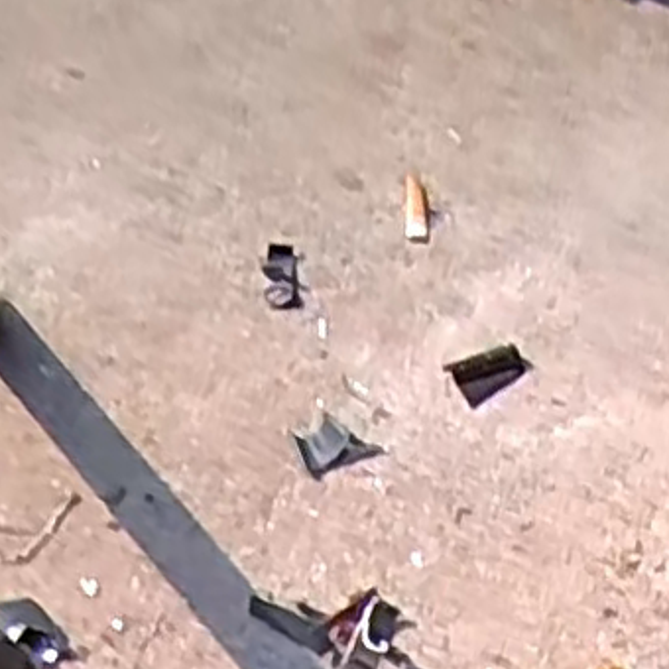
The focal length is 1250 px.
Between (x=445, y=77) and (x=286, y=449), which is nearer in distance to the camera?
(x=286, y=449)

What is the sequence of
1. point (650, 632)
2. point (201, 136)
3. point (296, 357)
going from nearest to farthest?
point (650, 632) → point (296, 357) → point (201, 136)

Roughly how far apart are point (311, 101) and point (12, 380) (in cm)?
22.7

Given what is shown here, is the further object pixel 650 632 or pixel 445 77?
pixel 445 77

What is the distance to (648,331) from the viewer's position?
2.027 ft

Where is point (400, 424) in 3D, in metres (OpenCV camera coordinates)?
(0.031, 0.042, 0.587)

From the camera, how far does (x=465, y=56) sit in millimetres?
723

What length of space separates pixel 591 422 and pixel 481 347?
6.5 cm

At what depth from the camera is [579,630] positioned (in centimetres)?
53.4

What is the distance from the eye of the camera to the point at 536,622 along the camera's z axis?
53.6 centimetres

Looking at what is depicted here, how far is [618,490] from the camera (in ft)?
1.874

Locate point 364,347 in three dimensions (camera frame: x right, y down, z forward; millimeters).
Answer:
(15, 6, 609)

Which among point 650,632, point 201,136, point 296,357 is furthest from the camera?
point 201,136

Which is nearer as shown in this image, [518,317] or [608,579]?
[608,579]

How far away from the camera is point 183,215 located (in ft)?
2.157

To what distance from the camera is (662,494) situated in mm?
569

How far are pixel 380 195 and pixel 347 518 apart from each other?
187mm

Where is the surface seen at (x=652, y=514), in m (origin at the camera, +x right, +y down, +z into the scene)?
(0.146, 0.083, 0.565)

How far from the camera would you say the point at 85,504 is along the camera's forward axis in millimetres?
566

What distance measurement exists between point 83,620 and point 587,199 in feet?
1.094

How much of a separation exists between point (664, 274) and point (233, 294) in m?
0.220

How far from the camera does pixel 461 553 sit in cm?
55.4

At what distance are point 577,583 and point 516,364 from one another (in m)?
0.112
